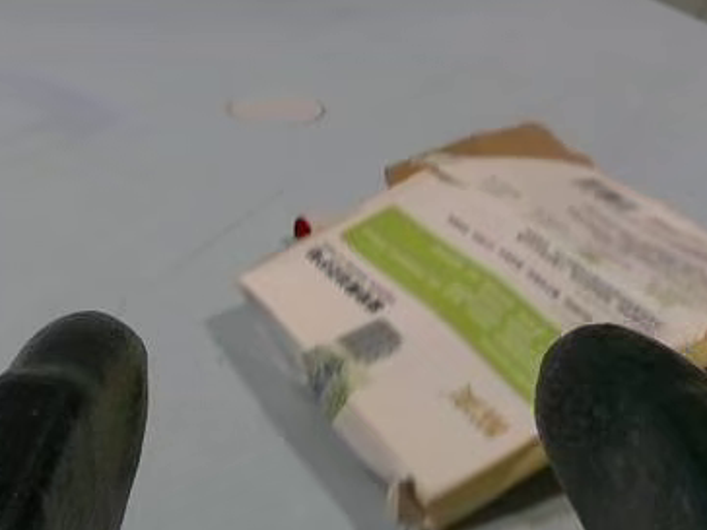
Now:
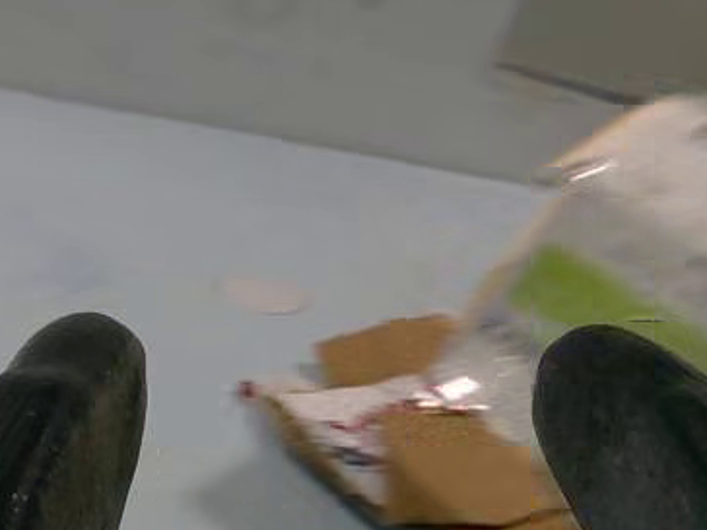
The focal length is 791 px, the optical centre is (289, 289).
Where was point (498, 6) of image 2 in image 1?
out of view
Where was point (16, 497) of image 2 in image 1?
on the gripper
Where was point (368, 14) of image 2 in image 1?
out of view
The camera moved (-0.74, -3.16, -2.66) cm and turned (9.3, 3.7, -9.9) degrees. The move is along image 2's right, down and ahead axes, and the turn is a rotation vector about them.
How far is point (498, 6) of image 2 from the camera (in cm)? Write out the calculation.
In image 1: out of view, so can't triangulate
Estimated depth ≈ 86.9 cm
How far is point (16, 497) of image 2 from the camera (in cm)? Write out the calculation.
In image 1: it moves with the camera, so can't triangulate
Estimated depth ≈ 6.3 cm
